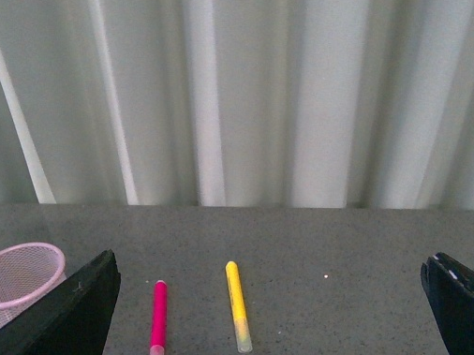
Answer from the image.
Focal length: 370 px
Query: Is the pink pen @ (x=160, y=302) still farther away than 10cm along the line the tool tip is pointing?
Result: Yes
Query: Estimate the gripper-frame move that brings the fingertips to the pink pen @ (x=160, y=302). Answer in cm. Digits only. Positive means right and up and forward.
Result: (-9.9, -28.6, 24.1)
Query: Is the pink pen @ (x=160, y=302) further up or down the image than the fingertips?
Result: Down
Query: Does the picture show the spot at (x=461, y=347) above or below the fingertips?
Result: Below
